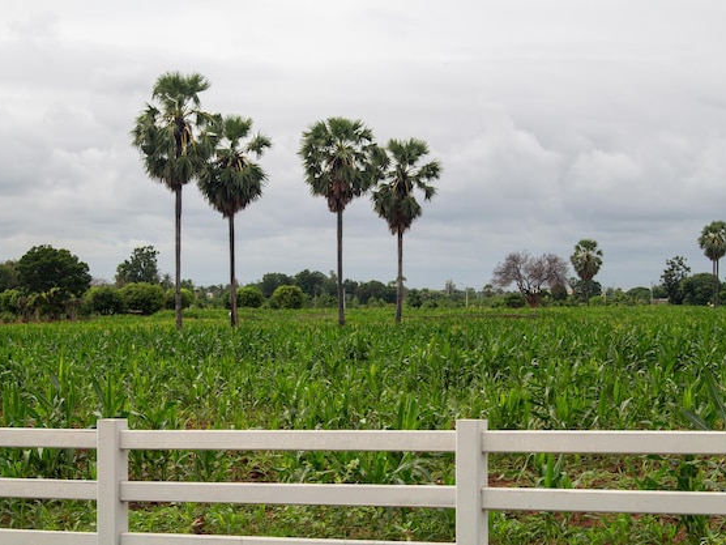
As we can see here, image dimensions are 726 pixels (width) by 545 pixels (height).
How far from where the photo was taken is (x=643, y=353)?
652 inches

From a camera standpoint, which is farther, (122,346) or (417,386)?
(122,346)

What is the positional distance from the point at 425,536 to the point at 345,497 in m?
2.33

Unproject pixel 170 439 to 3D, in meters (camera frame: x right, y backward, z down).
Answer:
(-1.28, -5.00, 1.11)

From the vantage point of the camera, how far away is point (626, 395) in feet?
36.7

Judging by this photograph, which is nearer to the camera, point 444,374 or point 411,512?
point 411,512

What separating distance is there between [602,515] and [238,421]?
5.42 meters

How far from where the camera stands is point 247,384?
44.9 ft

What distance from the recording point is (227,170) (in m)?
49.9

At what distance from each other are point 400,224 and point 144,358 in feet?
124

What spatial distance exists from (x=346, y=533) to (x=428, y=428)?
2.77 m

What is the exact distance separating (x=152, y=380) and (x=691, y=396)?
373 inches

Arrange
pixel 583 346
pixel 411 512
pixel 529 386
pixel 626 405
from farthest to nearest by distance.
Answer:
pixel 583 346 > pixel 529 386 > pixel 626 405 > pixel 411 512

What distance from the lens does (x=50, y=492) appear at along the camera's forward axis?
5.27 m

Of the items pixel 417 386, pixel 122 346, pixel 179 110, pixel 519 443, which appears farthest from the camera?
pixel 179 110

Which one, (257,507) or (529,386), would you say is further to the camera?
(529,386)

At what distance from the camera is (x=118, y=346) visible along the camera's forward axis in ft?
71.5

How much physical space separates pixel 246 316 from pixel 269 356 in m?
46.0

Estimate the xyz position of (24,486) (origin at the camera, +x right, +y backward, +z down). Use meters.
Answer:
(-2.42, -5.36, 1.53)

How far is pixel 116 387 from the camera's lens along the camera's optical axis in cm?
1158

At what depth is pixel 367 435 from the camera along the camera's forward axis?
4.77 m

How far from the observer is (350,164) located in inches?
1945

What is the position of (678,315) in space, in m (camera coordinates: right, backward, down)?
(20.97, -50.24, 2.86)
